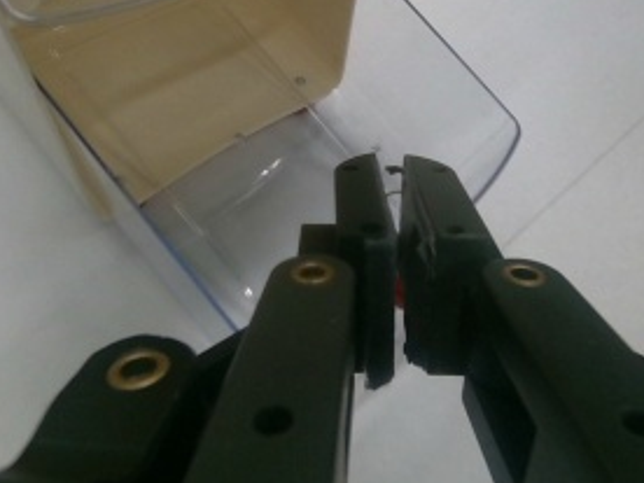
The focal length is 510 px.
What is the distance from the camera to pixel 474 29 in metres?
0.299

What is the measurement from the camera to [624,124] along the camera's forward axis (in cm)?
27.0

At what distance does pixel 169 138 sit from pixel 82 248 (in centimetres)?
5.6

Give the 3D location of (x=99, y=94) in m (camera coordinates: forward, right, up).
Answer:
(0.223, -0.095, 0.063)

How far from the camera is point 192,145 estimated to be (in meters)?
0.215

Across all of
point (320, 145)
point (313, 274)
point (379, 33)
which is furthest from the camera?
point (379, 33)

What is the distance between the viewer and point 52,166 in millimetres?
223

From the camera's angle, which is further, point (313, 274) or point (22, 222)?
point (22, 222)

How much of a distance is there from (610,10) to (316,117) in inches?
8.93

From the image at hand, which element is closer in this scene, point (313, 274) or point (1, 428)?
point (313, 274)

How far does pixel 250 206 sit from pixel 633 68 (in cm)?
24.9

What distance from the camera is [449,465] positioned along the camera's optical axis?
0.574 ft

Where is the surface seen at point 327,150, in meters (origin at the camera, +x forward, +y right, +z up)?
(0.241, 0.003, 0.043)

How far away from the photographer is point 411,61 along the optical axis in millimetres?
278

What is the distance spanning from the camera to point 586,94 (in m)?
0.280

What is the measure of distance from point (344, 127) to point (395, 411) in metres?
0.136

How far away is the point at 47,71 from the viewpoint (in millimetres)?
225

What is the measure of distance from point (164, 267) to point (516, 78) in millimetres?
215

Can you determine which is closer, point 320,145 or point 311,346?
point 311,346

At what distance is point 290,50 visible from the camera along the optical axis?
0.243 m

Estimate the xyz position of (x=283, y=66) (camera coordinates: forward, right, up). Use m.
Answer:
(0.242, -0.018, 0.083)

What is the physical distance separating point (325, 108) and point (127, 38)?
9.6cm

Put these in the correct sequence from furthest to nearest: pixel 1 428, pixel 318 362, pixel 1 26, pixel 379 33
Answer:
pixel 379 33, pixel 1 428, pixel 1 26, pixel 318 362
